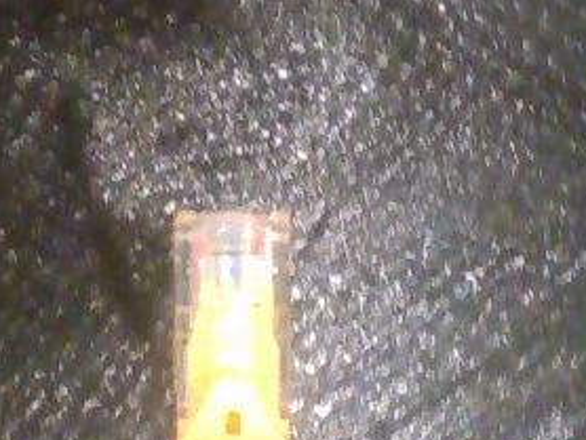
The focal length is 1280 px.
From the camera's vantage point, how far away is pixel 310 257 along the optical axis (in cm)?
37.8

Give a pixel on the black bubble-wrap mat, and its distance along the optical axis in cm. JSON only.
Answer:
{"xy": [568, 108], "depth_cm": 38.8}

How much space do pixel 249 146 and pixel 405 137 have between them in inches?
1.83

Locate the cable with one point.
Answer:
[235,363]

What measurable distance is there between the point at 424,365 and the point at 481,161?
0.063 meters

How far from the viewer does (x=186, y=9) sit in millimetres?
373

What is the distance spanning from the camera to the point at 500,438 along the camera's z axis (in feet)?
1.255

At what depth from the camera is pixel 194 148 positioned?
374mm

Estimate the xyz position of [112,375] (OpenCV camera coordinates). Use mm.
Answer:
(-52, 45, 370)

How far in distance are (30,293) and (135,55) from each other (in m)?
0.075

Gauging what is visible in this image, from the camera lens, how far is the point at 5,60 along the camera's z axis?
36.7 cm

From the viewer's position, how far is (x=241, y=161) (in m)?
0.375

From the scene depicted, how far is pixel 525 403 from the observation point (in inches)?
15.11

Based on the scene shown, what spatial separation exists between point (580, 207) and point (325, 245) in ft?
0.255

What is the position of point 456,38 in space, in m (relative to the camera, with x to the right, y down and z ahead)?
(0.048, -0.054, 0.383)

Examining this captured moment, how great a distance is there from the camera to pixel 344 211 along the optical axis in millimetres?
379
